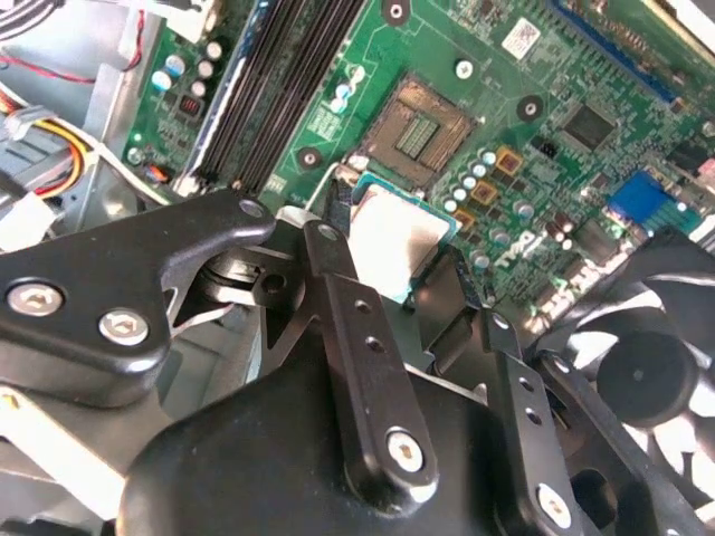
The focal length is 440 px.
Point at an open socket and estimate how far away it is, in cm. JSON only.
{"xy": [419, 134], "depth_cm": 20.8}
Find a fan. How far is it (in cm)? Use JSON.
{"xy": [648, 370], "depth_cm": 15.8}
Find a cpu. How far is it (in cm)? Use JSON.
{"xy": [397, 239], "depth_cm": 15.1}
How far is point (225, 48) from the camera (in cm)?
18.4
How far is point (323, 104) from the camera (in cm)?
20.3
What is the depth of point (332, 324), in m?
0.08
